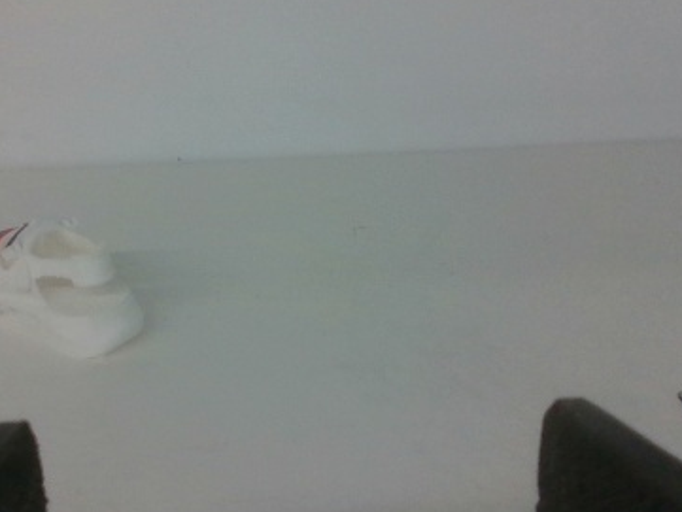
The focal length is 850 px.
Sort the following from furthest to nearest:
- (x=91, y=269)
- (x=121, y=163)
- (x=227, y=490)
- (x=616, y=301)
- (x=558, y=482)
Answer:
(x=121, y=163), (x=616, y=301), (x=91, y=269), (x=227, y=490), (x=558, y=482)

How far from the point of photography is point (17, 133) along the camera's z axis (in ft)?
2.023

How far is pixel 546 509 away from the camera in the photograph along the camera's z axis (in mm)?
117

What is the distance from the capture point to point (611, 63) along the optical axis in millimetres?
649

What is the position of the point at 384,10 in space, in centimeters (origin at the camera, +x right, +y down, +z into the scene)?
(3.0, -17.3, 60.8)

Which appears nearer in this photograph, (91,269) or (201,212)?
(91,269)

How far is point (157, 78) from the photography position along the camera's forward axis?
61.0 cm

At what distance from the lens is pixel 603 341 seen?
1.389ft

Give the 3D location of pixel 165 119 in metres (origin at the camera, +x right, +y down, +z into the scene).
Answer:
(-0.130, -0.101, 0.625)

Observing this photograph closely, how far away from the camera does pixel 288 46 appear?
61.2cm

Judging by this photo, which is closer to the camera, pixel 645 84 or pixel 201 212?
pixel 201 212

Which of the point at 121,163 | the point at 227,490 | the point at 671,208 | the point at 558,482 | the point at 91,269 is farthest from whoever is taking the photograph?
the point at 121,163

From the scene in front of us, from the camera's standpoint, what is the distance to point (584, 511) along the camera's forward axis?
0.105 m

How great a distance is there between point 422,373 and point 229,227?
189 millimetres

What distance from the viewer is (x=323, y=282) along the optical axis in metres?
0.475

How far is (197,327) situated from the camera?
43.5 cm

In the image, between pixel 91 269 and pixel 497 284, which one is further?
pixel 497 284

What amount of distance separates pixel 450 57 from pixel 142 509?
0.422 m

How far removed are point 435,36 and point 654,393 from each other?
0.329 meters

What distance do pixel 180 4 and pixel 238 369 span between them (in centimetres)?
30.1

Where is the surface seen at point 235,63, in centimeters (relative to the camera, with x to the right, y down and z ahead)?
(-7.6, -13.9, 61.3)

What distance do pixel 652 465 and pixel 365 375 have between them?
12.00 inches

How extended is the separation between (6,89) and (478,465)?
1.442 ft
